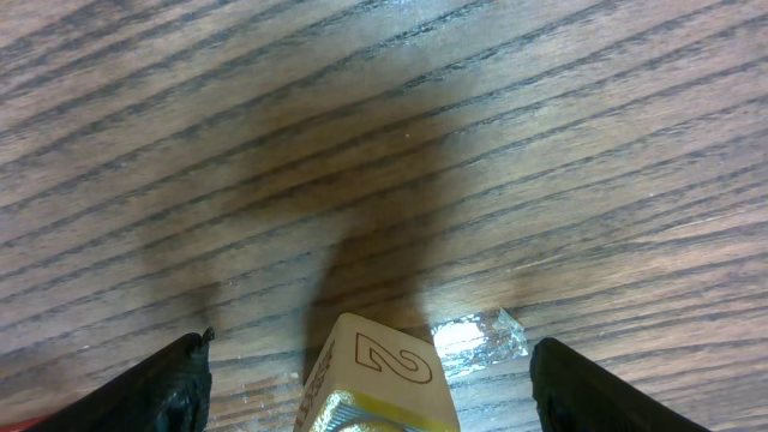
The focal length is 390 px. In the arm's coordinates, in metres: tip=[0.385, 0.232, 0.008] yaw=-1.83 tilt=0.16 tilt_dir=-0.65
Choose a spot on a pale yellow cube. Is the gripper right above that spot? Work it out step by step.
Pale yellow cube: at (377, 385)
Where the gripper would land: (379, 357)
Error right in the image: about -0.001 m
Error up in the image: about 0.002 m
Image right, in the arm's axes = (cos(yaw), sin(yaw)) = (cos(-1.83), sin(-1.83)) = (-0.256, -0.967)
Image up, in the arm's axes = (-sin(yaw), cos(yaw)) = (0.967, -0.256)
Move = error right * image right + error up * image up = -0.001 * (-0.256, -0.967) + 0.002 * (0.967, -0.256) = (0.002, 0.000) m
Target = tip + move = (0.385, 0.232) + (0.002, 0.000) = (0.387, 0.232) m
Length of the move = sqrt(0.002^2 + 0.000^2) = 0.002 m
Lined up (within 0.02 m)? 0.002 < 0.02, so yes
